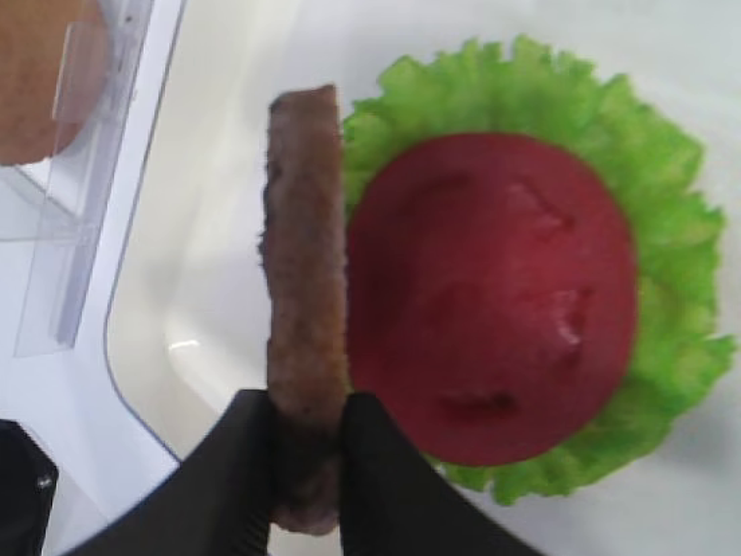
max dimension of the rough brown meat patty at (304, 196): 7.8 cm
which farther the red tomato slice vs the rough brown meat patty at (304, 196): The red tomato slice
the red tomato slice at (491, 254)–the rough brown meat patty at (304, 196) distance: 6.4 cm
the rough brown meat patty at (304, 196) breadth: 1.2 cm
